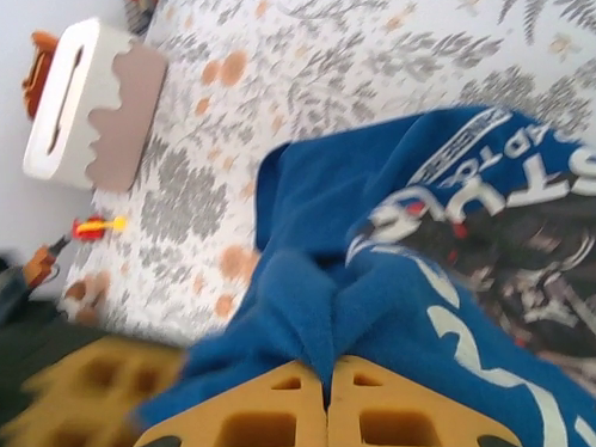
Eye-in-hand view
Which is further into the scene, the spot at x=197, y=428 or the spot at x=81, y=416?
Of the spot at x=197, y=428 and the spot at x=81, y=416, the camera is farther from the spot at x=81, y=416.
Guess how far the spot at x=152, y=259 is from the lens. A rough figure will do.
Measured from the camera, the spot at x=152, y=259 is 52 cm away.
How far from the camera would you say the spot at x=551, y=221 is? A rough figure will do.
The estimated depth of the spot at x=551, y=221 from the camera is 23 cm.
